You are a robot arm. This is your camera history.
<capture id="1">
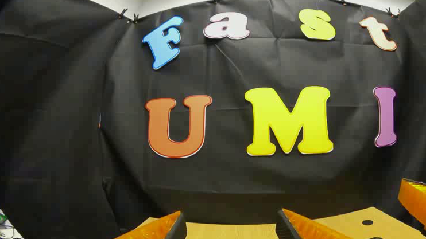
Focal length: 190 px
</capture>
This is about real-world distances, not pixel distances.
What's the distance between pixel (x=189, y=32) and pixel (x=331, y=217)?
1175 millimeters

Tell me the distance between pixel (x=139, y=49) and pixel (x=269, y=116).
787 millimeters

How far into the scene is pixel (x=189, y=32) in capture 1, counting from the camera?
843 millimeters

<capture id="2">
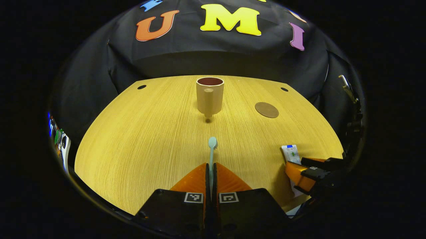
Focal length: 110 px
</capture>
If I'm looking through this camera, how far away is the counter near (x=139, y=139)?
199 millimeters

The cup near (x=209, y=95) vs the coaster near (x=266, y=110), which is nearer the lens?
The cup

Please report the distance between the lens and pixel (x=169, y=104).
312 millimeters

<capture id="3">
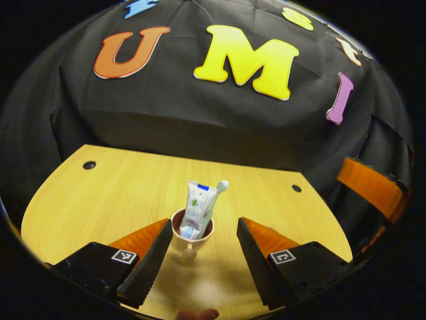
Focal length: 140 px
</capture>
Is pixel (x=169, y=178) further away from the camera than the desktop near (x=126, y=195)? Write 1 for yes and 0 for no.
1

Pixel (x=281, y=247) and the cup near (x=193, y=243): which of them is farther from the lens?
The cup near (x=193, y=243)

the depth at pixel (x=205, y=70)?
358 millimeters

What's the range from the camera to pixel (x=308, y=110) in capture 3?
430 millimeters

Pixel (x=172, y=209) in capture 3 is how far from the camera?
298 millimeters

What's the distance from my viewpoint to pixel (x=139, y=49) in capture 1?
884 millimeters

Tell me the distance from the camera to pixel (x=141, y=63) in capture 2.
429 millimeters

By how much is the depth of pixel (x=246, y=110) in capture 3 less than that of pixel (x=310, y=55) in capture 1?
263 millimeters

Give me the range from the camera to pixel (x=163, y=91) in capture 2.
378 millimeters

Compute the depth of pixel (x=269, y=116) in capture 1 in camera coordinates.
668 millimeters

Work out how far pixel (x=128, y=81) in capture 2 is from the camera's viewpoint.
496 millimeters

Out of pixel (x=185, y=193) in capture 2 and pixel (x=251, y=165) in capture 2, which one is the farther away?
Pixel (x=251, y=165) in capture 2

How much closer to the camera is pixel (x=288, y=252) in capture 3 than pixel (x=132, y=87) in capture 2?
360 millimeters

